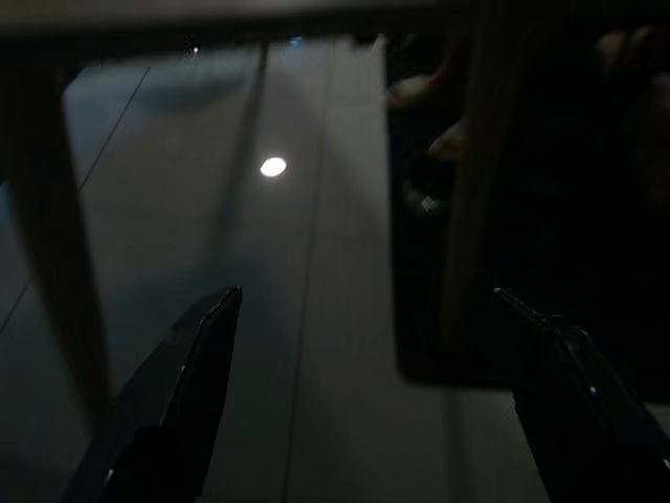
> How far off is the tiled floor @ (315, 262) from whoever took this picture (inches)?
approx. 36.5 inches
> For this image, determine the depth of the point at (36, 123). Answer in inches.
approx. 11.0 inches
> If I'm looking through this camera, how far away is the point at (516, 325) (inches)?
approx. 3.8 inches
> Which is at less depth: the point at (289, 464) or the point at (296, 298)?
the point at (289, 464)
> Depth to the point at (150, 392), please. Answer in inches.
approx. 2.7 inches
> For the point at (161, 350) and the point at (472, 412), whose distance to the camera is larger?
the point at (472, 412)
